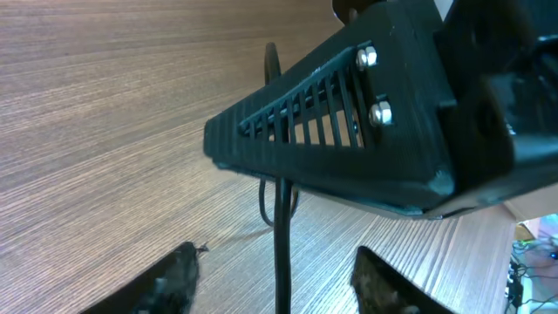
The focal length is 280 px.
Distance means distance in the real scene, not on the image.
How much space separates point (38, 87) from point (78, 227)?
160 millimetres

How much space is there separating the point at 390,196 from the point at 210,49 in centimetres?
43.4

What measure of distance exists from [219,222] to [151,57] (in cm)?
24.6

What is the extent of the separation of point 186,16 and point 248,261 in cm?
39.0

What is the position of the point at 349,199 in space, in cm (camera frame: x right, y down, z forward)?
(2.4, 1.4, 9.5)

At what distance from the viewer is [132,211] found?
28.8 cm

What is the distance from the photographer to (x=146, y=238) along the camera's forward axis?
11.11 inches

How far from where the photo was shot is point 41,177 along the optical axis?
0.864 ft

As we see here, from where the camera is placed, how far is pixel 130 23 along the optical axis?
394mm

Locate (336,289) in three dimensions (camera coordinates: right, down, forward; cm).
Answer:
(7.4, 16.8, 36.0)

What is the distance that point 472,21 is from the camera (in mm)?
72

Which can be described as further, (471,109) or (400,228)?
(400,228)

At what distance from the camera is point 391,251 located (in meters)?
0.44

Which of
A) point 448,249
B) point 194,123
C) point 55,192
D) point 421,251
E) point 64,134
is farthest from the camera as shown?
point 448,249

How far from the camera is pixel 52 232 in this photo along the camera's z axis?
0.25 metres

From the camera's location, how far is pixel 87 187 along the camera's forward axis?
0.28 m

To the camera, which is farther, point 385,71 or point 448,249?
point 448,249

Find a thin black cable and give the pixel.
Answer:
[281,244]
